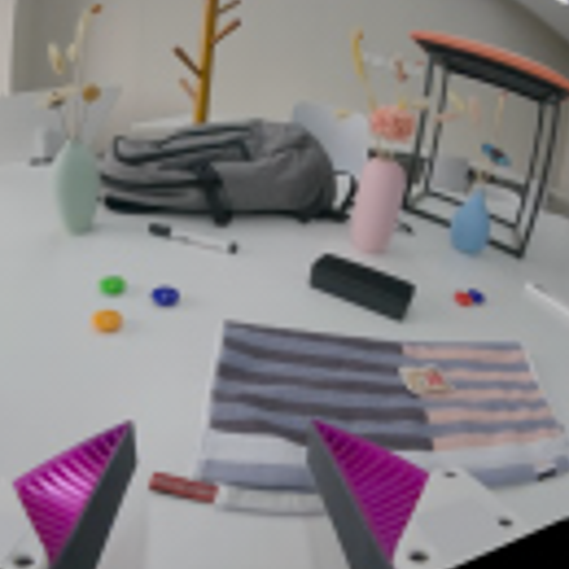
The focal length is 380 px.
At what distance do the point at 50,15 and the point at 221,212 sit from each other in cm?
256.0

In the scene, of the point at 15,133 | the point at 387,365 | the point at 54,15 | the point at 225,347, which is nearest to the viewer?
the point at 225,347

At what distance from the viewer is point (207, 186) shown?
592 millimetres

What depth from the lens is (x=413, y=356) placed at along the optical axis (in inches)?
14.35

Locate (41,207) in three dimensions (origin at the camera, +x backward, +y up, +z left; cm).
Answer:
(-60.4, 14.6, 44.9)

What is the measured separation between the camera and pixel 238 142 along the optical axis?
2.116ft

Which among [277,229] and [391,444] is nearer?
[391,444]

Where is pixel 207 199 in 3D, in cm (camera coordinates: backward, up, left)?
(-59.6, 13.7, 12.0)

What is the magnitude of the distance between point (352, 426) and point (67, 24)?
289.0 cm

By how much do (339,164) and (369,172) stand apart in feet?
3.88

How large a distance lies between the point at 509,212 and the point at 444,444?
1318mm

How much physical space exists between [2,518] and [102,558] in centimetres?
13.2

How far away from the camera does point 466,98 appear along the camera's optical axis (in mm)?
2872

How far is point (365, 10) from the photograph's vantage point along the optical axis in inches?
91.46

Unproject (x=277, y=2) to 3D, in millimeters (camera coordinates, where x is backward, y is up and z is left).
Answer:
(-2173, 1993, -43)

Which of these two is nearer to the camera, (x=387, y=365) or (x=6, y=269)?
(x=387, y=365)

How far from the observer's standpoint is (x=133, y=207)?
62.5cm

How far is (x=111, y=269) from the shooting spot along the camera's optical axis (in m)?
0.44

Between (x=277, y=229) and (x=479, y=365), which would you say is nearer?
(x=479, y=365)

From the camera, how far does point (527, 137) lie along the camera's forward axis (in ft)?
10.59

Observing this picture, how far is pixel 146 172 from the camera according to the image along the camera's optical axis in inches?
22.86

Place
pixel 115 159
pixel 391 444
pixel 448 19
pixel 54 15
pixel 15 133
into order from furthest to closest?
pixel 448 19 > pixel 54 15 > pixel 15 133 > pixel 115 159 > pixel 391 444

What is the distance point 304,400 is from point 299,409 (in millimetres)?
11
